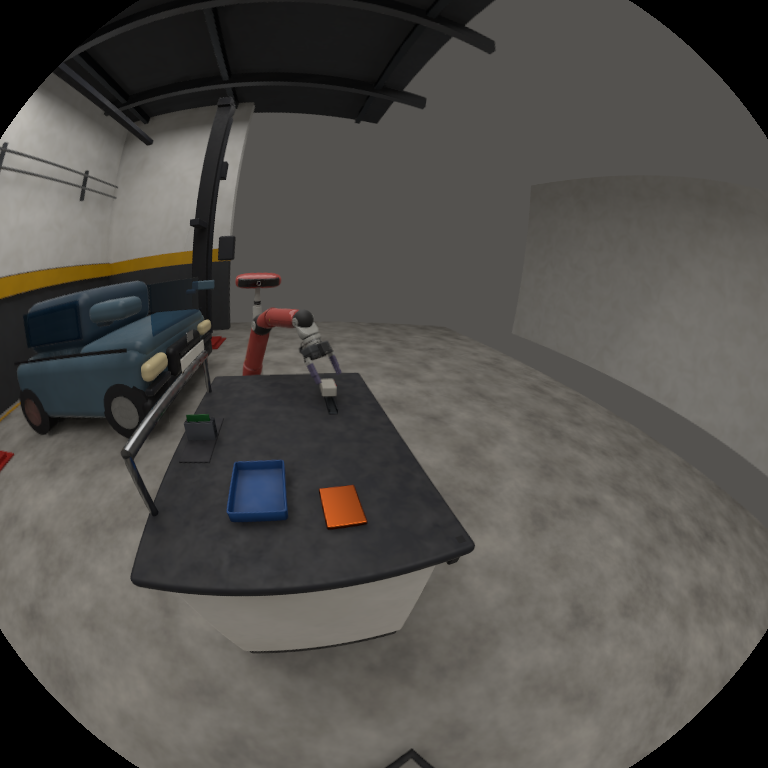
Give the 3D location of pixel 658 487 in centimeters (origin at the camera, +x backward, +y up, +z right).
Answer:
(-153.3, -98.4, 260.9)

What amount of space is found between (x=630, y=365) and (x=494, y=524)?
20.267ft

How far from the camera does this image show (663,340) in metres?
3.69

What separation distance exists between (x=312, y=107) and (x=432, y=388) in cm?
648.2

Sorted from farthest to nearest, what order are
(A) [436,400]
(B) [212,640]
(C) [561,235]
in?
(C) [561,235], (A) [436,400], (B) [212,640]

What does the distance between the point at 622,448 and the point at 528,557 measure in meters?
2.16

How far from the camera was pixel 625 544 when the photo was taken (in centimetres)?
108.0

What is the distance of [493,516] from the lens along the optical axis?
1442mm

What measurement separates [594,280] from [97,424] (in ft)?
31.09

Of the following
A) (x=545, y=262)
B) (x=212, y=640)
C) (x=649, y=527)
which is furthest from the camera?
(x=545, y=262)

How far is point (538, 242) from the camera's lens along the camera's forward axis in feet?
22.52

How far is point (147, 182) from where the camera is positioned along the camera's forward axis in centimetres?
306.1

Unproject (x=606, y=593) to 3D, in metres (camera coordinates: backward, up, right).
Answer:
(-0.809, -1.125, 1.195)

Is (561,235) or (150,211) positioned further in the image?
(561,235)

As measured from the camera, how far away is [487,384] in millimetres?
3567

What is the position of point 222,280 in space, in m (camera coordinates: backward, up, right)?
(-4.642, 2.103, -3.282)

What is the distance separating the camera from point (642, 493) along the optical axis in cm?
150.1

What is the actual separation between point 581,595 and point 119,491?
2.75m

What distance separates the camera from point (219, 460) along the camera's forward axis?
1.907 ft

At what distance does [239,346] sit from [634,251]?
28.322 feet

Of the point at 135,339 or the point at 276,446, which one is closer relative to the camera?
the point at 276,446

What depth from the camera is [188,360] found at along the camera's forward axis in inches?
84.59

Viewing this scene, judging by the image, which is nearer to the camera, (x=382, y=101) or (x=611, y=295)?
(x=382, y=101)
